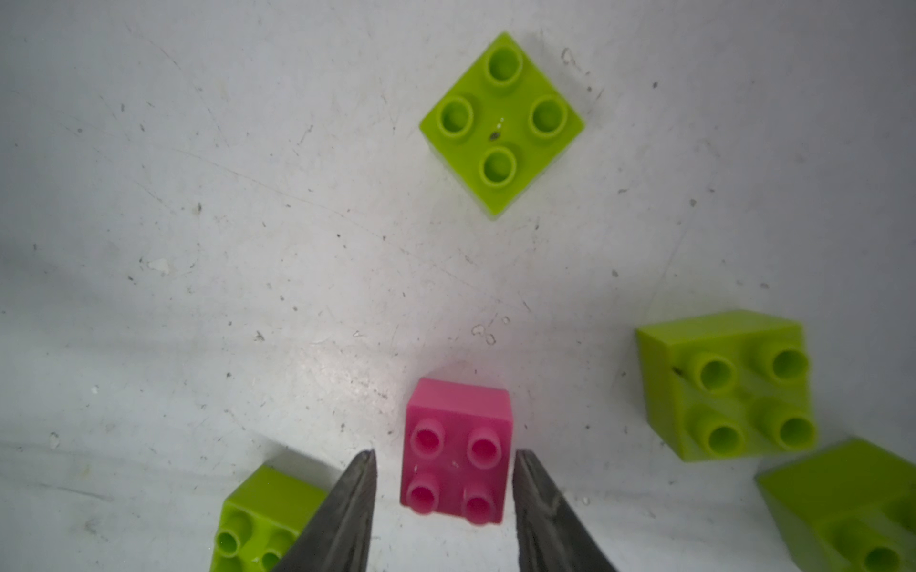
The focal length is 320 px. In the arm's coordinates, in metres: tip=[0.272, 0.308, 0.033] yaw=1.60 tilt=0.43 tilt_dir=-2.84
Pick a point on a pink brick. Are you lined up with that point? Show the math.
Pink brick: pixel (458, 432)
Where the gripper would land: (450, 468)
Error right in the picture ≈ 0.002 m
Error up in the picture ≈ 0.013 m
Picture right, in the arm's axes = (cos(yaw), sin(yaw)) = (cos(1.60), sin(1.60)) = (-0.029, 1.000)
Picture up, in the arm's axes = (-sin(yaw), cos(yaw)) = (-1.000, -0.029)
Move = error right × picture right + error up × picture up = 0.002 × (-0.029, 1.000) + 0.013 × (-1.000, -0.029) = (-0.013, 0.002) m
New position = tip + move = (0.272, 0.308) + (-0.013, 0.002) = (0.259, 0.310) m
Length of the move = √((-0.013)² + 0.002²) = 0.013 m
Lined up (within 0.02 m)? 0.013 < 0.02, so yes
